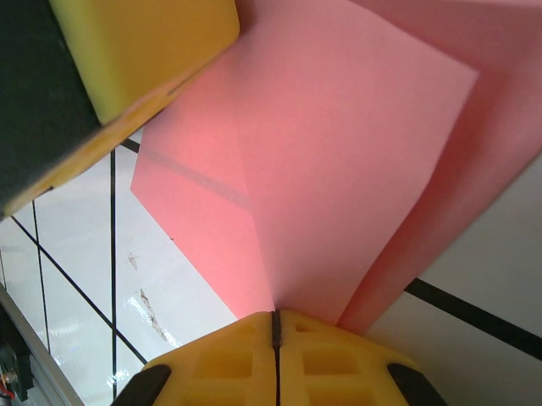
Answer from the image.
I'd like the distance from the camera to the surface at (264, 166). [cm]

Approximately 8.7cm.

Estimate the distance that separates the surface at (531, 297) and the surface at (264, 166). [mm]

The distance is about 61mm.

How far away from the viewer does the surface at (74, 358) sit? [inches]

Estimated at 8.8in.

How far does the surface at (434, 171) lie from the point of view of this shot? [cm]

About 6.2cm from the camera.

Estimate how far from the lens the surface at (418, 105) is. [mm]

61mm.

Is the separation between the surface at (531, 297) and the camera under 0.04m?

Nope

